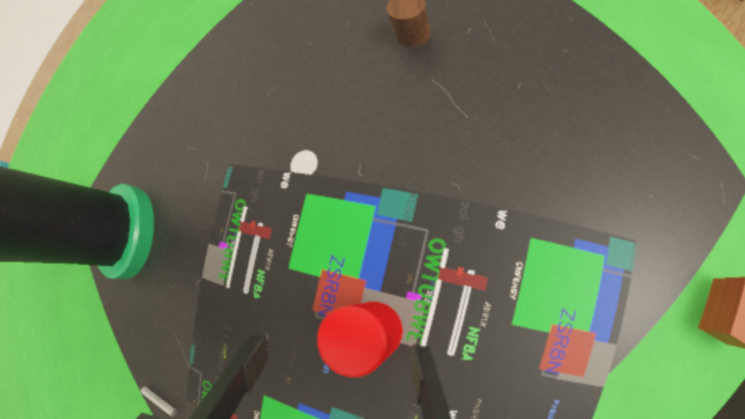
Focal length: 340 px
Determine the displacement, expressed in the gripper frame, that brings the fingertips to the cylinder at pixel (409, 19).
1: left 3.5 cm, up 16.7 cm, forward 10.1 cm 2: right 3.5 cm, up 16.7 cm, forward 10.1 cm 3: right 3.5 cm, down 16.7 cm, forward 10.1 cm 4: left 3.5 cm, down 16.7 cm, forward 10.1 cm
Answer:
2
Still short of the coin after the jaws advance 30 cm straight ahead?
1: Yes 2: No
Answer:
2
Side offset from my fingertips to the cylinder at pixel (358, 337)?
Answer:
Right 0.7 cm
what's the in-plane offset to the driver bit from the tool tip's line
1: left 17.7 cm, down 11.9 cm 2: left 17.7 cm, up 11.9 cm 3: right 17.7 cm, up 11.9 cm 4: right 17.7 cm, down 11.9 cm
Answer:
1
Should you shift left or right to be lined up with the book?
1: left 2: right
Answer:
2
